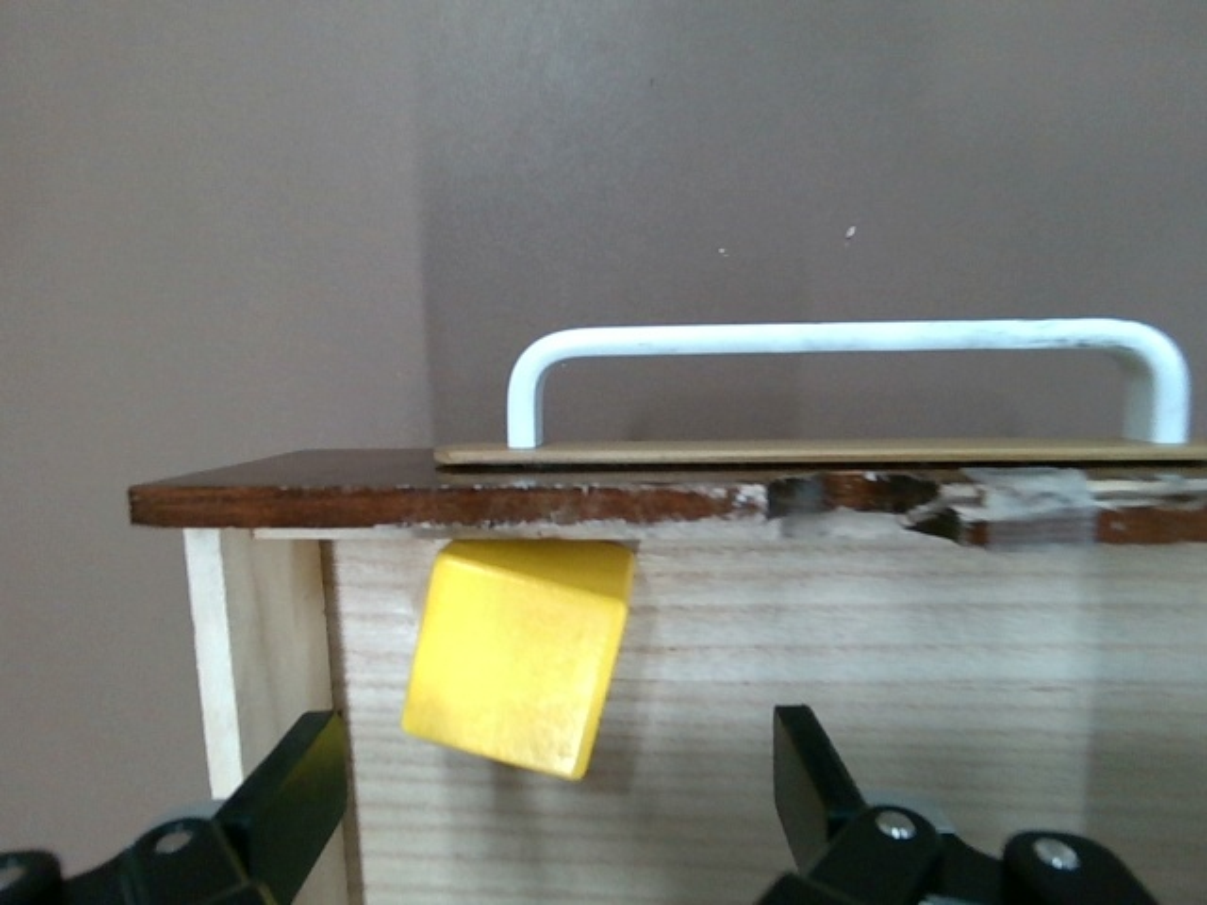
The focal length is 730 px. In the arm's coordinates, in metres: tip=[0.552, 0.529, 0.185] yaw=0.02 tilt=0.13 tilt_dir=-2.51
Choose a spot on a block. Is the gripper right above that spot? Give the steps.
Block: at (519, 651)
Where the gripper would land: (569, 689)
Error right in the picture ≈ -0.012 m
Error up in the picture ≈ 0.009 m
Picture right, in the arm's axes = (cos(yaw), sin(yaw)) = (cos(0.02), sin(0.02)) = (1.000, 0.020)
Picture up, in the arm's axes = (-sin(yaw), cos(yaw)) = (-0.020, 1.000)
Move = error right * picture right + error up * picture up = -0.012 * (1.000, 0.020) + 0.009 * (-0.020, 1.000) = (-0.012, 0.009) m
Goal = tip + move = (0.552, 0.529) + (-0.012, 0.009) = (0.540, 0.538) m
Length of the move = sqrt((-0.012)^2 + 0.009^2) = 0.015 m
Lined up (within 0.02 m)? 0.015 < 0.02, so yes
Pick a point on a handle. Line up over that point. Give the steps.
Handle: at (849, 342)
Where the gripper would land: (569, 689)
Error right in the picture ≈ 0.068 m
Error up in the picture ≈ 0.082 m
Picture right, in the arm's axes = (cos(yaw), sin(yaw)) = (cos(0.02), sin(0.02)) = (1.000, 0.020)
Picture up, in the arm's axes = (-sin(yaw), cos(yaw)) = (-0.020, 1.000)
Move = error right * picture right + error up * picture up = 0.068 * (1.000, 0.020) + 0.082 * (-0.020, 1.000) = (0.066, 0.083) m
Goal = tip + move = (0.552, 0.529) + (0.066, 0.083) = (0.618, 0.612) m
Length of the move = sqrt(0.066^2 + 0.083^2) = 0.106 m
Lined up before moving (within 0.02 m)? 0.106 >= 0.02, so no
